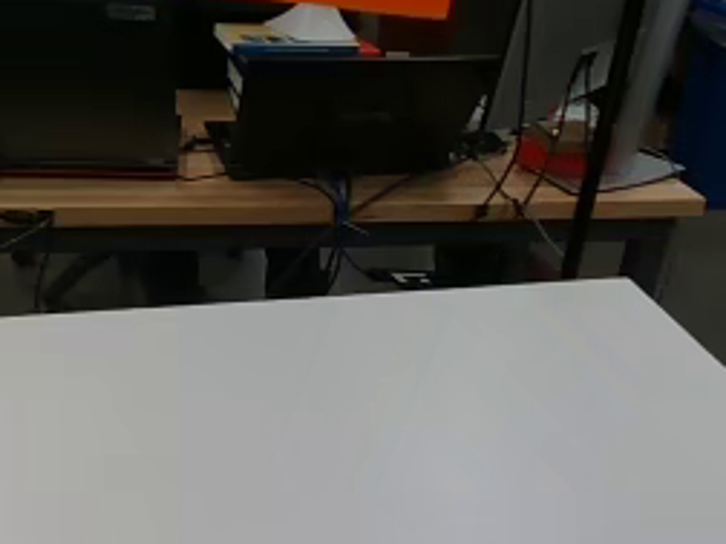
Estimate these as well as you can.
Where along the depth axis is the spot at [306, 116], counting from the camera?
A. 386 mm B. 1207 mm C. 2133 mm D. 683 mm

B.

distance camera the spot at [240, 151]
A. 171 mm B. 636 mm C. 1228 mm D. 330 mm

C.

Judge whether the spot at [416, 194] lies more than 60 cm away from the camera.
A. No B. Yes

B.

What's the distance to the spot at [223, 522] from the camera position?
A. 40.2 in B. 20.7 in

B.

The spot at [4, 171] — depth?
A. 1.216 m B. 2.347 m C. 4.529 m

A.

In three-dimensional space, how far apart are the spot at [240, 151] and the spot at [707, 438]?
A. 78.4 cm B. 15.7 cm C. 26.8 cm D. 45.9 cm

A.

